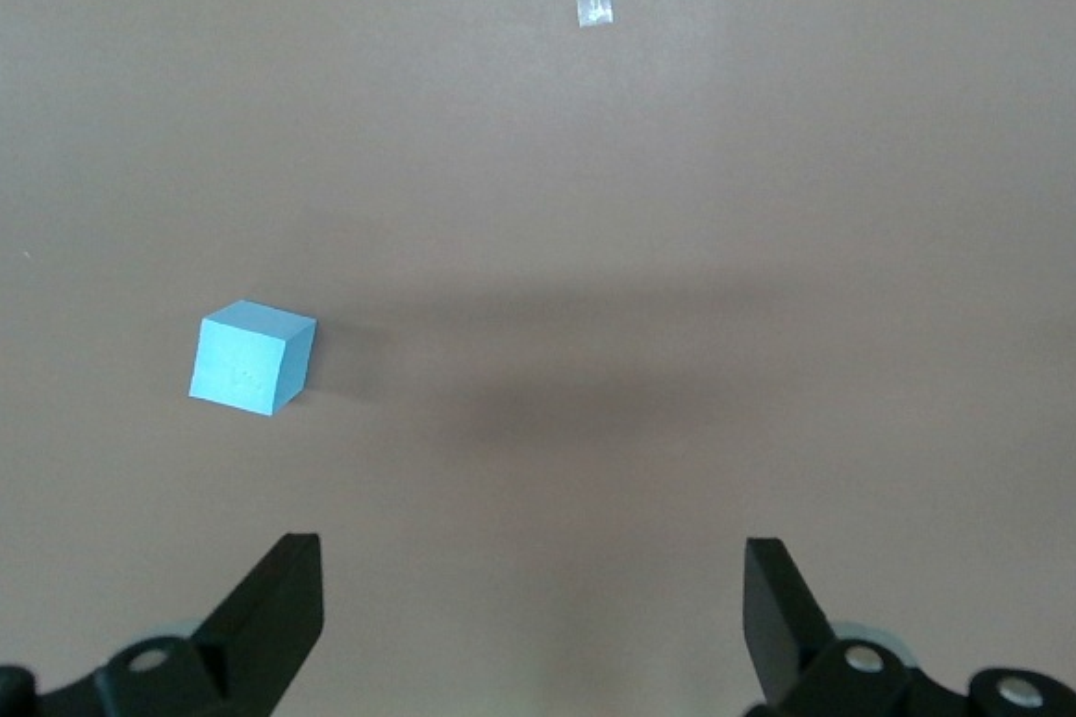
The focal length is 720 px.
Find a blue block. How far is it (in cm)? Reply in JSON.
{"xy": [252, 345], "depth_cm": 50.9}
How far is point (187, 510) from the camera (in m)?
0.600
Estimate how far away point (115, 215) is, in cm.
54.9
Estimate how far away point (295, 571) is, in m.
0.137
